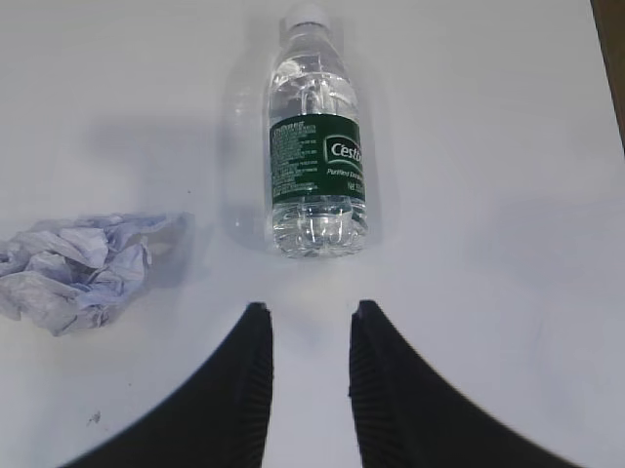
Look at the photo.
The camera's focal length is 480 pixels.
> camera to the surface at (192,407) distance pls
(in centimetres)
approximately 7.4 cm
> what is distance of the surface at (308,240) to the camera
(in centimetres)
approximately 28.6 cm
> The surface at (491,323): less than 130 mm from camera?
no
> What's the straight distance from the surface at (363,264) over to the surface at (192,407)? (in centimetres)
approximately 26.6 cm
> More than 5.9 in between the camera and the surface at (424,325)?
yes
